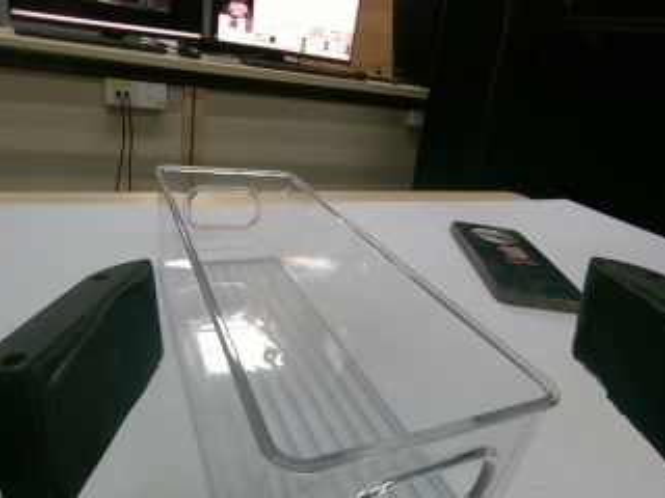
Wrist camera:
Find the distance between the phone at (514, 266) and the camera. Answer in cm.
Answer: 40.7 cm
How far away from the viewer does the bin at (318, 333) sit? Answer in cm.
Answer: 27.9 cm
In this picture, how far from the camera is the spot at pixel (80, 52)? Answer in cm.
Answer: 101.2 cm
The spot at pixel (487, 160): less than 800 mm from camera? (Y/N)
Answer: N
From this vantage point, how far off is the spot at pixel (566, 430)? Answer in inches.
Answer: 9.4 in
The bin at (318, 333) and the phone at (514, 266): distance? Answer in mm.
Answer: 217 mm
